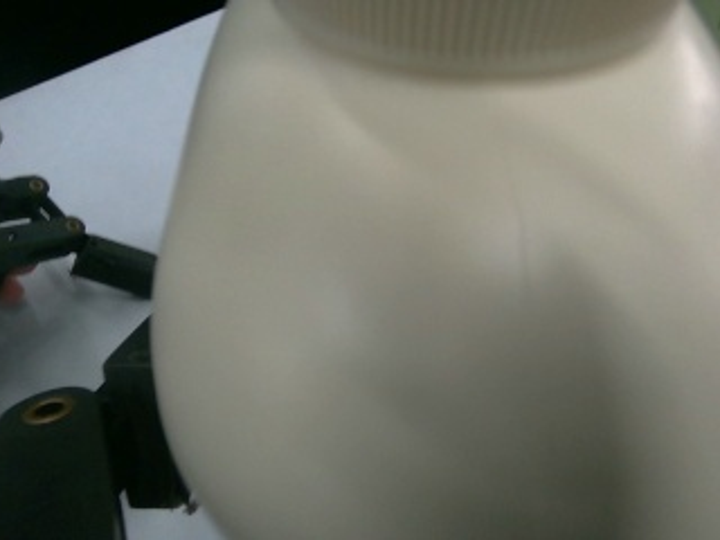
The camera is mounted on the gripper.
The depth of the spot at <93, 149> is 30.3 centimeters.
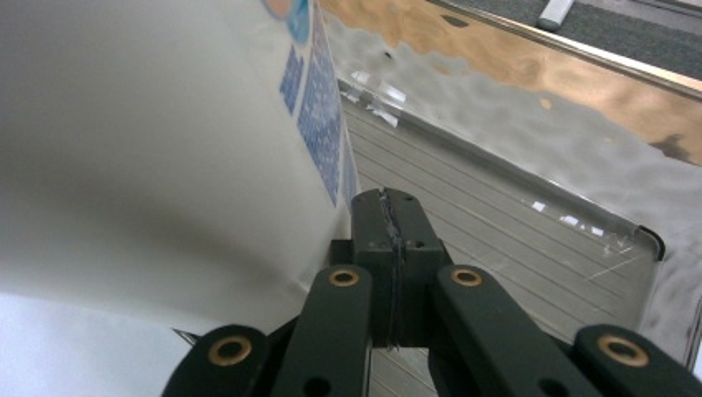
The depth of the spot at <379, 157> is 20.1 centimeters.
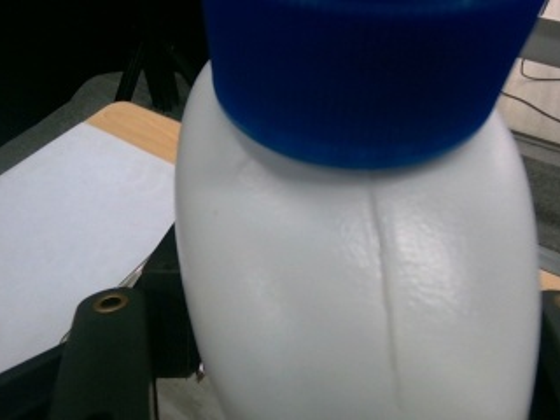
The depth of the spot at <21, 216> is 37.0 centimeters.
